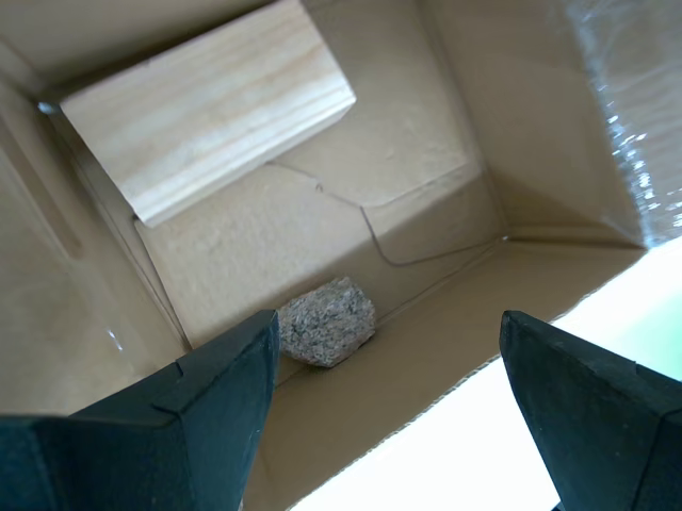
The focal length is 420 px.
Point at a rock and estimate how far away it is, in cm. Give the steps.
Pixel: (325, 324)
Edge pixels: (310, 293), (342, 358)
Size in pixels = √((342 − 310)² + (358 − 293)²) = 72 px
Real size ≈ 4.3 cm
Depth = focal length × real size / size in pixels = 420 × 4.3 / 72 = 25.1 cm
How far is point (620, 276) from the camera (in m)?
0.209
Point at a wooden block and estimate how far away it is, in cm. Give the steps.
Pixel: (176, 127)
Edge pixels: (102, 166), (323, 41)
Size in pixels = √((323 − 102)² + (166 − 41)²) = 254 px
Real size ≈ 12.3 cm
Depth = focal length × real size / size in pixels = 420 × 12.3 / 254 = 20.3 cm
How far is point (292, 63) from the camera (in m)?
0.210
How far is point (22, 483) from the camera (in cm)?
3.6
